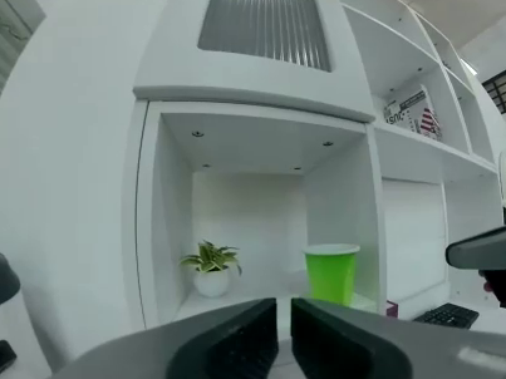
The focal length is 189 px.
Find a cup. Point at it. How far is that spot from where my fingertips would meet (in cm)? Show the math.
Where the fingertips would meet: pixel (293, 291), depth ≈ 11.0 cm
Cup: pixel (330, 274), depth ≈ 20.1 cm
Forward = object depth - fingertip depth = 20.1 - 11.0 = 9.1 cm
Right of the fingertips ≈ 4.8 cm
Down from the fingertips ≈ 2.5 cm
Straight-line distance = sqrt(forward^2 + right^2 + down^2) = sqrt(9.1^2 + 4.8^2 + 2.5^2) = 10.6 cm
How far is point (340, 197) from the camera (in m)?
0.301
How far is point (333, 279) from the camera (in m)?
0.201
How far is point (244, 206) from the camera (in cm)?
45.4
